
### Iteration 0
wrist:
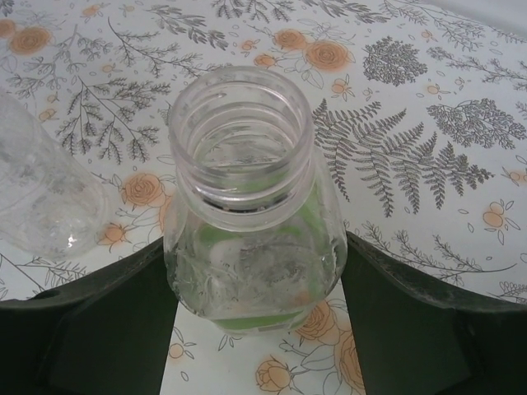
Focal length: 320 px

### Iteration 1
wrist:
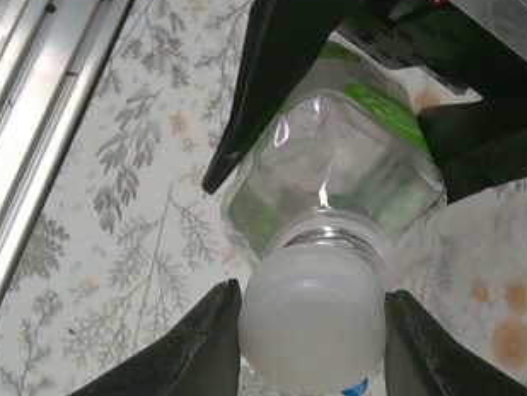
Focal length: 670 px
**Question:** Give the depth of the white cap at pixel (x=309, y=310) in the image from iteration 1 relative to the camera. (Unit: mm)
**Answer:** approximately 137mm

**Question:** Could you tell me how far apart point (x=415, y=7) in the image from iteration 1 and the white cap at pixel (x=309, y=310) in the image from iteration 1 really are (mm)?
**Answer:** approximately 103mm

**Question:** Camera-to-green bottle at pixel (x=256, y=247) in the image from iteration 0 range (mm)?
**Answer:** approximately 91mm

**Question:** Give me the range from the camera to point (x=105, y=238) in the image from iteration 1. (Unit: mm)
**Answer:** approximately 466mm

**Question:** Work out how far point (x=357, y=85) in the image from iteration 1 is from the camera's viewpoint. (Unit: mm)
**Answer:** approximately 205mm

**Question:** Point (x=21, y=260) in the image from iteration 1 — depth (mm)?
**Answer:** approximately 449mm

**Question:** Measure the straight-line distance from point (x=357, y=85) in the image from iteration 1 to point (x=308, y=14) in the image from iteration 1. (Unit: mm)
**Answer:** approximately 31mm

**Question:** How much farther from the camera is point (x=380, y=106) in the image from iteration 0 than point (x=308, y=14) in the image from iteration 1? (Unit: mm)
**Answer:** 87mm

